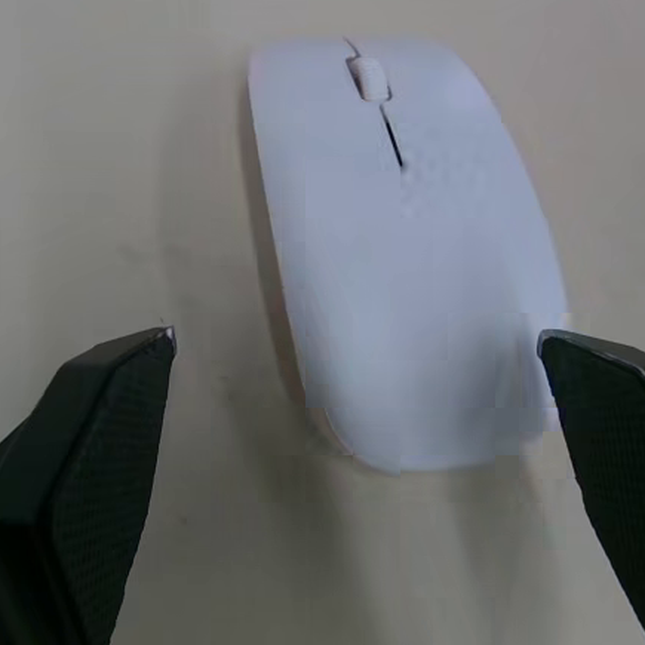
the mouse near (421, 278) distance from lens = 4.2 in
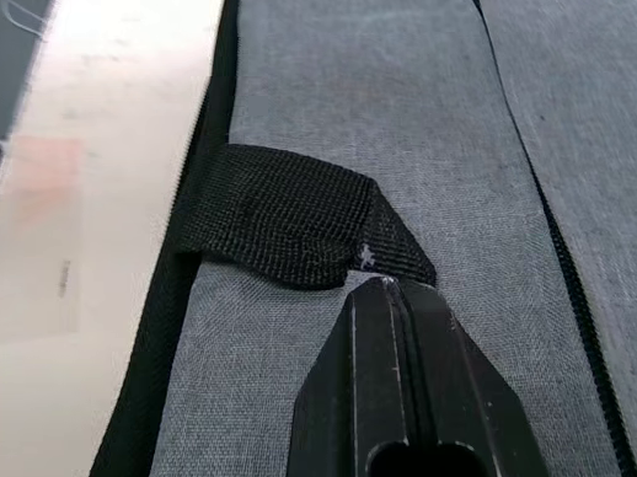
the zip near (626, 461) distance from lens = 3.0 in
